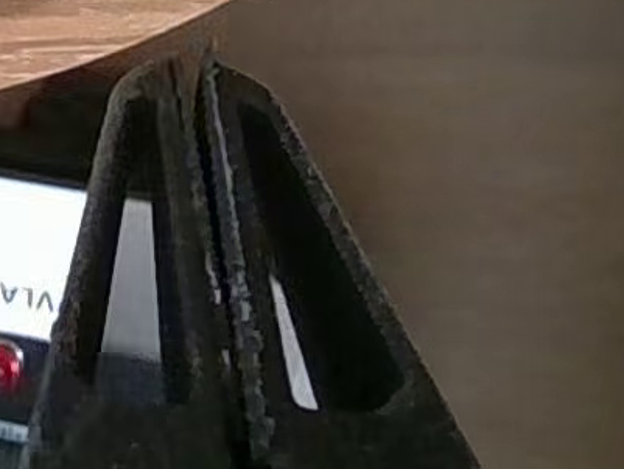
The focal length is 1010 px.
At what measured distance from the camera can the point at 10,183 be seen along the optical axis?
55.3 centimetres

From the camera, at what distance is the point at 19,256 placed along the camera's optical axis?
1.872 ft

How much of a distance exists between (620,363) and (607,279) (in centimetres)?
6.6

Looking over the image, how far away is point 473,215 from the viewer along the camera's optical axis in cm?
77.9

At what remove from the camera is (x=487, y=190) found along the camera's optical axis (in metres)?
0.77

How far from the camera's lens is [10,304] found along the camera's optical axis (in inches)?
23.01

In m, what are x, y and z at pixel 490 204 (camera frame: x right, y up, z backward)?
(0.124, 0.023, -0.775)

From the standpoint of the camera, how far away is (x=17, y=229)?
0.56 m

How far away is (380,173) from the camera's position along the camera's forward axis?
0.77m

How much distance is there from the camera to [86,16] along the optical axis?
0.17 metres

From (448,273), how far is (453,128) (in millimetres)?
112

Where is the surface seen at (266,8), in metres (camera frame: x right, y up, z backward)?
(-0.033, 0.163, -0.728)

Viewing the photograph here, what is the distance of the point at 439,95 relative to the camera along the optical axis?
747 millimetres

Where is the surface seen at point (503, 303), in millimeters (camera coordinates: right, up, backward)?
(135, -48, -802)
